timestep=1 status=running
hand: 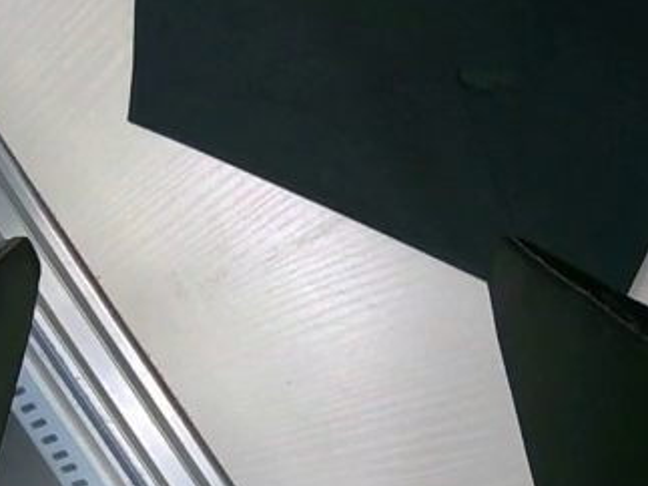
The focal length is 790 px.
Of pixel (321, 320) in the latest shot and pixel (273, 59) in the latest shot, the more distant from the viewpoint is pixel (321, 320) in the latest shot.
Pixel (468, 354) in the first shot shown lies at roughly 29.3 centimeters from the camera.
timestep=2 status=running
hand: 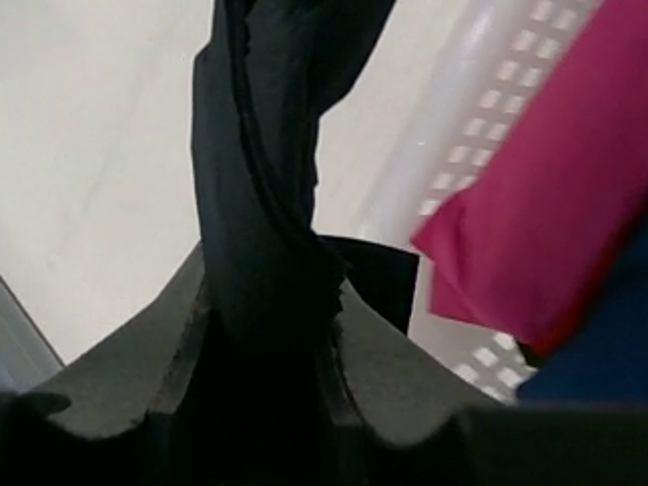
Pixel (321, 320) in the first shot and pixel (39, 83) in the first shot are 16.3 centimeters apart.
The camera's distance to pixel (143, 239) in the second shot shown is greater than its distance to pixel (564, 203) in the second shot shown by 24.0 centimeters.
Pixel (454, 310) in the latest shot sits 26.7 centimeters from the camera.
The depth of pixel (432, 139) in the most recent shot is 24.9 centimeters.
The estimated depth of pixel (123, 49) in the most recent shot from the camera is 46.5 centimeters.
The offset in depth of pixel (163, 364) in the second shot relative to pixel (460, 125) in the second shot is -16.1 centimeters.
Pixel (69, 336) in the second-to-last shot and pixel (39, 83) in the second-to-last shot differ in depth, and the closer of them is pixel (39, 83) in the second-to-last shot.
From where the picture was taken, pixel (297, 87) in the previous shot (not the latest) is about 27.5 centimeters away.
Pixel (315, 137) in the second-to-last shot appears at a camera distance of 28.1 centimeters.
